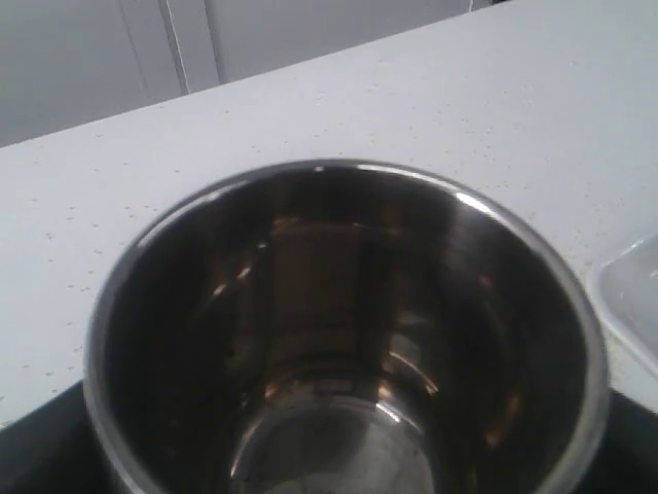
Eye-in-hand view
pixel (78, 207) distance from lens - 30.5 centimetres
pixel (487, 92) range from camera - 38.7 centimetres
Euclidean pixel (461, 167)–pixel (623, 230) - 9.9 centimetres
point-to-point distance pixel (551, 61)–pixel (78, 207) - 37.1 centimetres
